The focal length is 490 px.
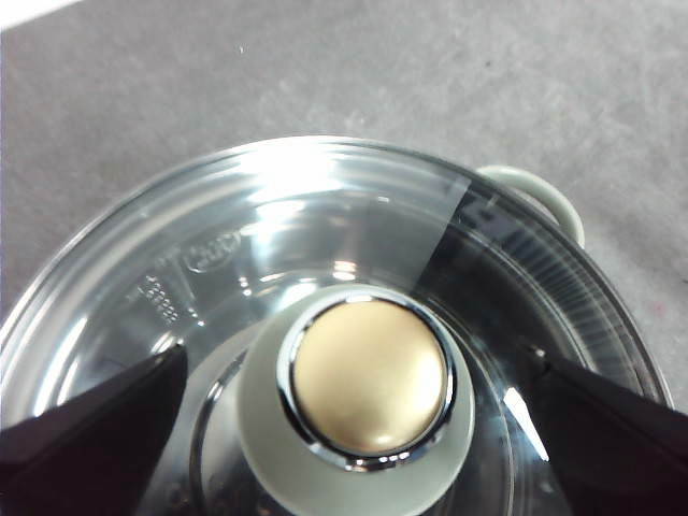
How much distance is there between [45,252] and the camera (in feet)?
1.101

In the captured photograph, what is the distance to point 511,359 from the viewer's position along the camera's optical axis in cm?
25.0

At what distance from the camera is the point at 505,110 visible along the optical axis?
0.442 metres

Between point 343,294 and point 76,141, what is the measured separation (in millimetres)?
333

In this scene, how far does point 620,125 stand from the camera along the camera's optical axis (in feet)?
1.466

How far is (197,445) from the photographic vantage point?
0.841 ft

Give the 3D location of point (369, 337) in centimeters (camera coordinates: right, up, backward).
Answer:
(0.5, -2.1, -13.1)

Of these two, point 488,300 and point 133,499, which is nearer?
point 133,499

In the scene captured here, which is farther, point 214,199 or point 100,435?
point 214,199

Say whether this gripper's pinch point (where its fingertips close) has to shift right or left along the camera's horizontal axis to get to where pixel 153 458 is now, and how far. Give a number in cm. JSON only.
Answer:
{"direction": "left", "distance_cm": 4.6}

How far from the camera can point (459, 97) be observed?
1.453 ft

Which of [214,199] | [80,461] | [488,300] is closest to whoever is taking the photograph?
[80,461]

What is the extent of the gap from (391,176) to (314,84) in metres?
0.238

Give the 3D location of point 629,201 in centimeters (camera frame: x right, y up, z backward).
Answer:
(23.0, 4.8, -40.8)

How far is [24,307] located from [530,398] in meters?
0.174

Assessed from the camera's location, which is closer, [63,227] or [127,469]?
[127,469]

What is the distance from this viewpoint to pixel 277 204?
0.219 meters

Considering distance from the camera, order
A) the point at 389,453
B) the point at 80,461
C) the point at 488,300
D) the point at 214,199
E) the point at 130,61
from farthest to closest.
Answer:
the point at 130,61, the point at 488,300, the point at 214,199, the point at 389,453, the point at 80,461

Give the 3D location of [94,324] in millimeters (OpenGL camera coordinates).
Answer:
(-95, -24, -182)

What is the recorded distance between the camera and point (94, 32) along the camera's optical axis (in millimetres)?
431

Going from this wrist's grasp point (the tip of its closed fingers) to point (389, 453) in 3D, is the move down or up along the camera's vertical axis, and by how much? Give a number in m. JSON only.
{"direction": "down", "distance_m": 0.020}

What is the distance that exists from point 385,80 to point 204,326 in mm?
303

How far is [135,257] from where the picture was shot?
193 millimetres

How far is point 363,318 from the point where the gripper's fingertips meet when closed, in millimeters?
11

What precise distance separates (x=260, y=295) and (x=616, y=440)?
0.578ft

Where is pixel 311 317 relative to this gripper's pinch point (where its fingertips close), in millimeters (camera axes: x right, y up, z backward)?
(-11, 11, -2)

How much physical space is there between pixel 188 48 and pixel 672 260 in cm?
44.0
